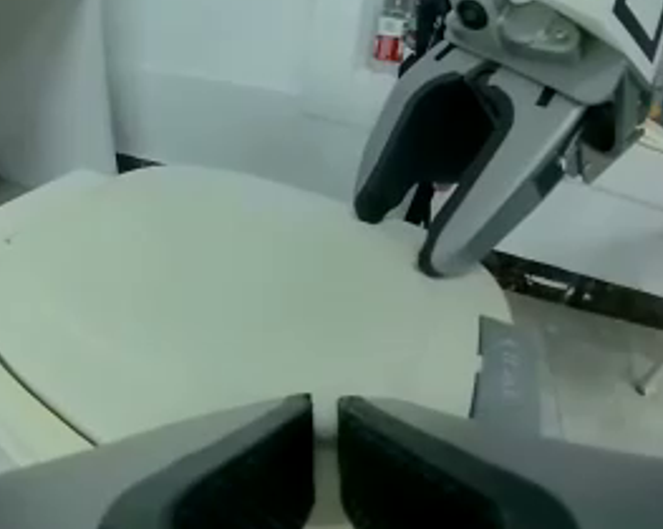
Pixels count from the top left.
Between point (601, 356) and point (59, 336), the lens is nearest to point (59, 336).
From point (18, 275) to point (351, 46) it is 673 mm.
The camera's distance to point (167, 8) comes out to 687 mm.
The camera's distance to point (374, 6) comes out to 640 mm.
Of point (381, 26) and point (18, 275), the one with the larger depth is point (381, 26).
From where the picture was taken, point (351, 46) is about 642 mm away.
Between point (59, 336) and point (167, 8), the distance is 850 mm.
Point (374, 6) and point (381, 26) sit about 58 mm from each other.
